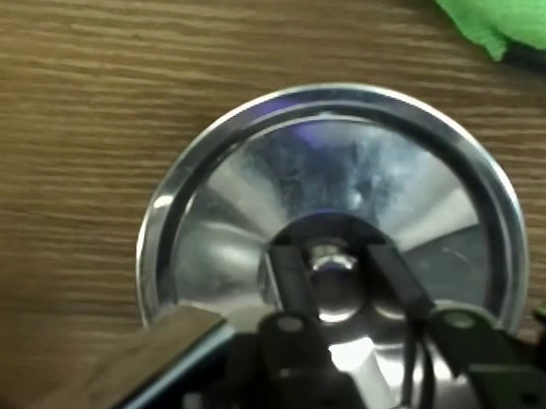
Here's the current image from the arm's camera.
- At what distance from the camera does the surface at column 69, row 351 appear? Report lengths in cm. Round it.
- Around 21 cm
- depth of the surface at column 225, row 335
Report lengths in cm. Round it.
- Around 12 cm
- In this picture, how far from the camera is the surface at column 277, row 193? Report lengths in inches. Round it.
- Around 7 in
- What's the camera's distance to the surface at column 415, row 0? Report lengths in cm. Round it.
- Around 19 cm
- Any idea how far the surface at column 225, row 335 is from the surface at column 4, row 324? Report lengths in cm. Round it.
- Around 12 cm
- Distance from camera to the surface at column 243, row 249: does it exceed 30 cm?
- No
